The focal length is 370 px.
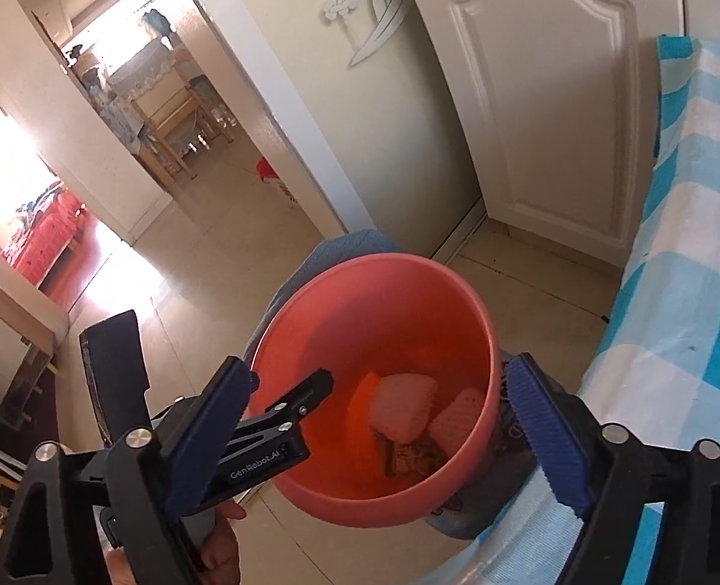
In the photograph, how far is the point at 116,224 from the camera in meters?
2.024

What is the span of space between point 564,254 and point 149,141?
7.849 feet

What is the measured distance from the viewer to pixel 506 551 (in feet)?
0.346

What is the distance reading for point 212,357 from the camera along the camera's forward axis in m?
1.149

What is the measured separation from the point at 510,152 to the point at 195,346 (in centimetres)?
115.2

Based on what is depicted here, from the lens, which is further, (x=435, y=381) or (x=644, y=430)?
(x=435, y=381)

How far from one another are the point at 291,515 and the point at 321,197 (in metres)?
0.677

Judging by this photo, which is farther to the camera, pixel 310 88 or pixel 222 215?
pixel 222 215

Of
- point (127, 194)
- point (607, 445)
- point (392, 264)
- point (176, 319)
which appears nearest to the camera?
point (607, 445)

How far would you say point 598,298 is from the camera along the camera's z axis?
0.676m

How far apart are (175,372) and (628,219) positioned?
1.384m

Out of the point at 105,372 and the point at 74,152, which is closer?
the point at 105,372

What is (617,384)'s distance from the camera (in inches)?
4.71

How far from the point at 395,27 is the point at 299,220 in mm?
878

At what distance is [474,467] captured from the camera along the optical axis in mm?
206

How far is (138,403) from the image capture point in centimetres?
14.9

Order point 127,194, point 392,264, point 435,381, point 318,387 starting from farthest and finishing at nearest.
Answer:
1. point 127,194
2. point 435,381
3. point 392,264
4. point 318,387

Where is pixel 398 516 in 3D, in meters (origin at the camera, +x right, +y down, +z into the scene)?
(0.022, 0.145, 0.205)

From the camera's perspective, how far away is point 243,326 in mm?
1154

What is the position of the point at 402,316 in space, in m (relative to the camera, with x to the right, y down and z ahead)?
(0.043, 0.025, 0.379)

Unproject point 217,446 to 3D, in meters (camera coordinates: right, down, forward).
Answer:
(-0.038, 0.041, 0.086)

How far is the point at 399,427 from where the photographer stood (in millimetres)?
393

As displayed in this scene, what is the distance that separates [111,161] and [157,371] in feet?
4.765
